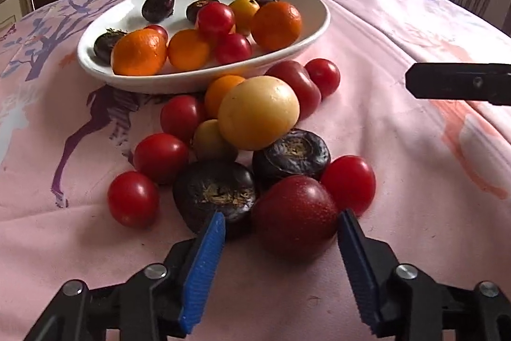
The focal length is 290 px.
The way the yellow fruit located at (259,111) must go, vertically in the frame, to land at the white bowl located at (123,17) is up.
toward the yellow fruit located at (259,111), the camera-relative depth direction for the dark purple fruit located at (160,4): closer
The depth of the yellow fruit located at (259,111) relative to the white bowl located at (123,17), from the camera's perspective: closer.
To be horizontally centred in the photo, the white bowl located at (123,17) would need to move right.
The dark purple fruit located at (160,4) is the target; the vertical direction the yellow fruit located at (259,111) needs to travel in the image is up.
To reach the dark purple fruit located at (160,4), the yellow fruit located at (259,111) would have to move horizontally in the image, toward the left.
